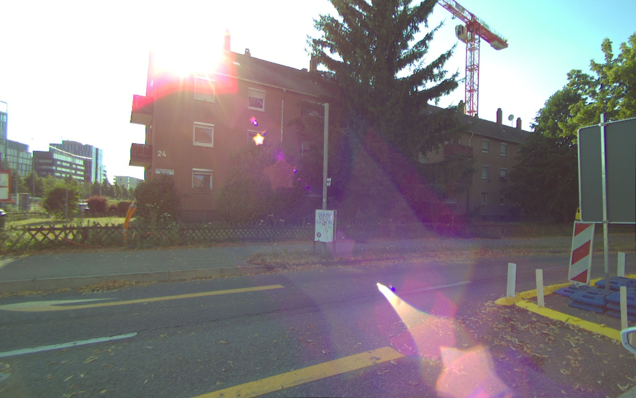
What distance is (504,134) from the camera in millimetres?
39256

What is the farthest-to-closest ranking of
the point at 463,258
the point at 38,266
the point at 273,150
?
1. the point at 273,150
2. the point at 463,258
3. the point at 38,266

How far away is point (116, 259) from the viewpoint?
7247 mm

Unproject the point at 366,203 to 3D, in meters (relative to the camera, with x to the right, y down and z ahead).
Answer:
(2.53, 0.14, 18.05)

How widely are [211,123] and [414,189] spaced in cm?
1320

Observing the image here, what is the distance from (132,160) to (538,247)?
21.5 m

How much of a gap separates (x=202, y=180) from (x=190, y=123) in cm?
344

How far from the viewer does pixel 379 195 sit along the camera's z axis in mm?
16581

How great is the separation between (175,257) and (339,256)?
4.04 metres

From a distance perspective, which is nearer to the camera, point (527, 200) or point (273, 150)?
point (273, 150)

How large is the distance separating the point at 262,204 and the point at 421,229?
7771mm

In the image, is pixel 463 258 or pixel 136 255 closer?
pixel 136 255

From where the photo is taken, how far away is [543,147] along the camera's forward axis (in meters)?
29.4

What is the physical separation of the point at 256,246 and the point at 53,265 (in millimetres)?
4938

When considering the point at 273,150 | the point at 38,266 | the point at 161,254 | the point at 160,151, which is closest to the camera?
the point at 38,266

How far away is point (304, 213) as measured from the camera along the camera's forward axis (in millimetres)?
18373

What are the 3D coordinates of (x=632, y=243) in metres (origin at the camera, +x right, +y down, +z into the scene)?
(13.37, 1.72, 13.96)

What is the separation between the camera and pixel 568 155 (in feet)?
90.3

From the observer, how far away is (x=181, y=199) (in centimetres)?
1980

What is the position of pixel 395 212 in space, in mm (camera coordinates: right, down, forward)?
(3438, 503, 14952)

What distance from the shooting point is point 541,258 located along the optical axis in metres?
9.55

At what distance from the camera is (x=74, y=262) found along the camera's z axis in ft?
22.7
